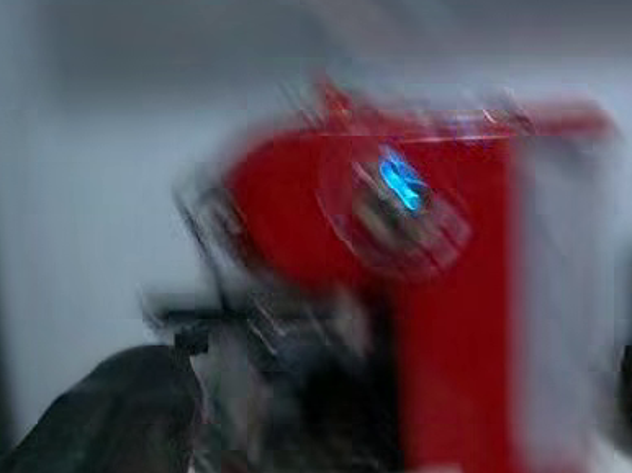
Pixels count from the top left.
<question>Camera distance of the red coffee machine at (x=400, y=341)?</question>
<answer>382 mm.</answer>
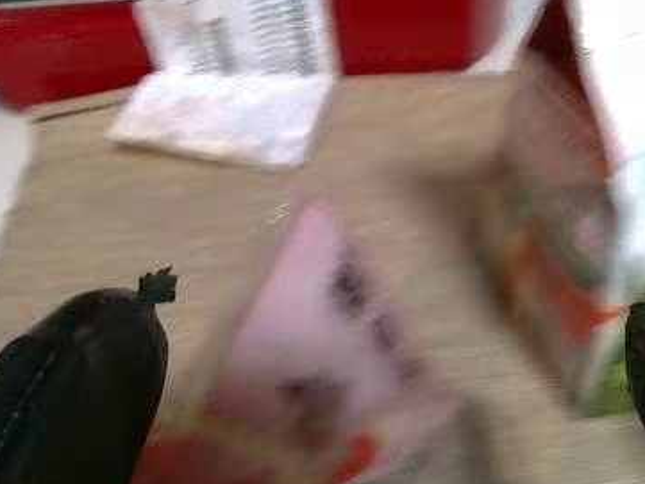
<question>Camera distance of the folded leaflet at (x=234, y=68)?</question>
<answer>296 mm.</answer>
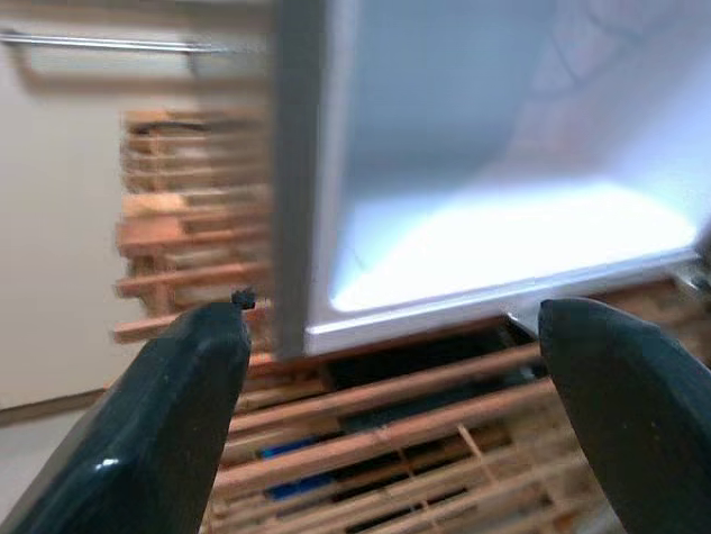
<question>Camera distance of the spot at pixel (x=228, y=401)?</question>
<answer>86 mm.</answer>
